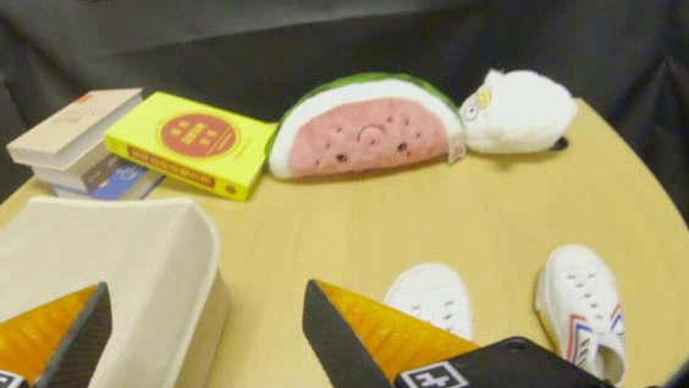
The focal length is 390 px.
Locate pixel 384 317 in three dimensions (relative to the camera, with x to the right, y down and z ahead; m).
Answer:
(0.017, 0.051, 0.135)

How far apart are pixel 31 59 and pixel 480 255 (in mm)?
1146

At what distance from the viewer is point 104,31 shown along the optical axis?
731 mm

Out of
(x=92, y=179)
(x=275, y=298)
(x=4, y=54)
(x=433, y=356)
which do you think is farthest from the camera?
(x=4, y=54)

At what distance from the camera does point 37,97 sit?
82.2cm

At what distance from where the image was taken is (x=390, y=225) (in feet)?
1.68

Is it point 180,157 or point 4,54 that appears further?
point 4,54

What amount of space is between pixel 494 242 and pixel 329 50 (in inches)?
22.21

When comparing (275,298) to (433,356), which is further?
(275,298)

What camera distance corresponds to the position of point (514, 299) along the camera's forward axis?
384mm

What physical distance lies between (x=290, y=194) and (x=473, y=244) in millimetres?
278

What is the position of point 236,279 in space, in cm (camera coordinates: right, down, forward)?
(-11.9, 11.9, 44.6)

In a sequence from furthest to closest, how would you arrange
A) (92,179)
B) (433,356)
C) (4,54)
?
(4,54) > (92,179) > (433,356)

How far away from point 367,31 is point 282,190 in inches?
16.93

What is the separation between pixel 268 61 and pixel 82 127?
1.396 ft

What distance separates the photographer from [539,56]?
78.6 centimetres

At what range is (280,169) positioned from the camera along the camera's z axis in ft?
1.97

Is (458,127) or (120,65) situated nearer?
(458,127)

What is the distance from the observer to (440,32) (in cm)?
75.8

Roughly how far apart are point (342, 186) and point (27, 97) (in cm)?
94.7

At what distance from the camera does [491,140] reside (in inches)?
22.81

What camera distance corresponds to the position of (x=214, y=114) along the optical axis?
0.65m

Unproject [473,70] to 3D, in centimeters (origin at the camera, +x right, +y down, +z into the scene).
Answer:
(30.5, -28.8, 81.3)
